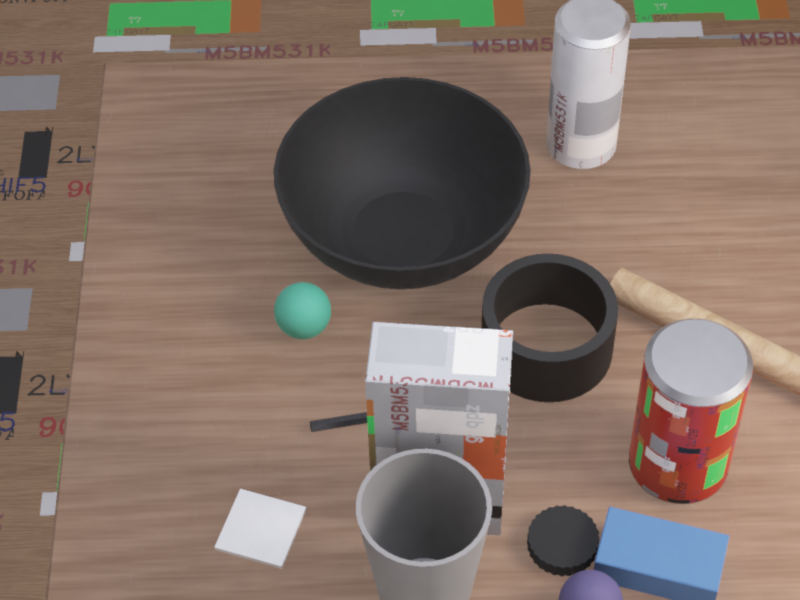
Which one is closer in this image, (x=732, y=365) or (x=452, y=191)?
(x=732, y=365)

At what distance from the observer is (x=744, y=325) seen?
1269 millimetres

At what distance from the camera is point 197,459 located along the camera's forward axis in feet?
3.964

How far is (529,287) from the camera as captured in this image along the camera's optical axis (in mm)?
1264

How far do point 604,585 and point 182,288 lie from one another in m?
0.387

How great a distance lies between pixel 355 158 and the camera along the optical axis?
134.1 cm

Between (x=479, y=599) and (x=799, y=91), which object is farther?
(x=799, y=91)

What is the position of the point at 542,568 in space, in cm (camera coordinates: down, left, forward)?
(17.1, -9.1, 115.4)

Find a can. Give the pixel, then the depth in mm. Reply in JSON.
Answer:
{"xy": [587, 82], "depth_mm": 1281}

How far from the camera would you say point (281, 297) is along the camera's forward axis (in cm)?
124.7

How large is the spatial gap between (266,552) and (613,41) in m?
0.425

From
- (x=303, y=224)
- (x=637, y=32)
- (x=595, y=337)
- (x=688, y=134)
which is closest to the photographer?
(x=595, y=337)

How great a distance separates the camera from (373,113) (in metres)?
1.336

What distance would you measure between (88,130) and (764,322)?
4.097ft

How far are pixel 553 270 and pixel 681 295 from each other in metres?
0.102

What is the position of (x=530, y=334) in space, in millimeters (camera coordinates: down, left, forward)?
(24, -91, 1267)

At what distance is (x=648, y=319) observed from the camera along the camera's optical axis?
1.262m

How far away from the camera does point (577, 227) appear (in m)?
1.325
